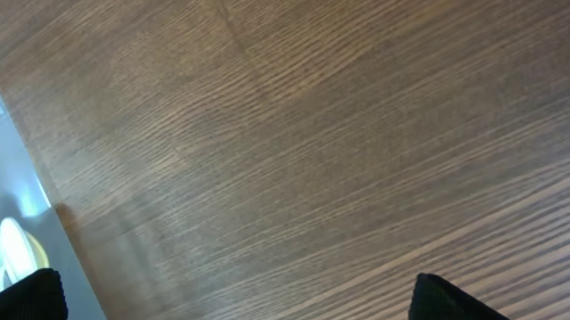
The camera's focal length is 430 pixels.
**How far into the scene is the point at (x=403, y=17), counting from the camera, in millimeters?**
271 millimeters from the camera.

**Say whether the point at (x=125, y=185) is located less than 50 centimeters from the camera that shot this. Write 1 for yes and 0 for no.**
1

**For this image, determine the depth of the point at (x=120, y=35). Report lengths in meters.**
0.301 meters.

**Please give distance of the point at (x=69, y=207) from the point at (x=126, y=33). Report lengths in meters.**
Somewhere around 0.139 meters.

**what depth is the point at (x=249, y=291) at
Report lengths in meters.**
Depth: 0.297 meters.

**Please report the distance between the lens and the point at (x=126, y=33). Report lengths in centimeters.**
Somewhere near 30.0 centimeters.

